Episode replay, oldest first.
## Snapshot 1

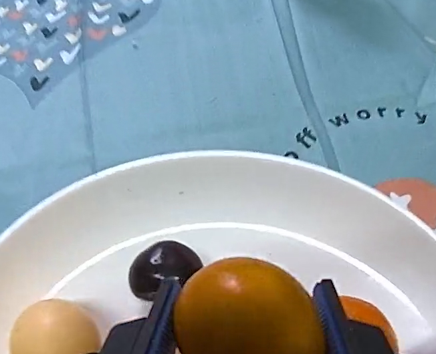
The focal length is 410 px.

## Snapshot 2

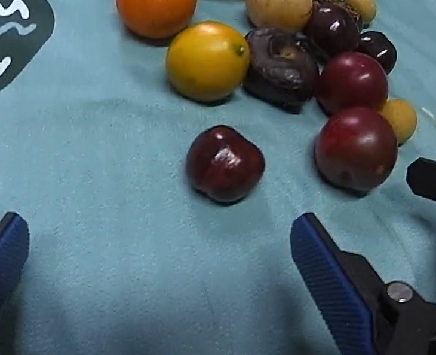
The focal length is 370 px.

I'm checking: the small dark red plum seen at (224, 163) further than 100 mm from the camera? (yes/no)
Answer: Yes.
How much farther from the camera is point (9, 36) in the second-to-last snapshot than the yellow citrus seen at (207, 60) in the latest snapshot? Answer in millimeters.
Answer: 143 mm.
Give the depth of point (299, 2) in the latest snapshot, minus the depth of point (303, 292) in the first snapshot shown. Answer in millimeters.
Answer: 93 mm.
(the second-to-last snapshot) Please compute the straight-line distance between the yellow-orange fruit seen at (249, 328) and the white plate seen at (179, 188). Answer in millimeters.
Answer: 107 mm.
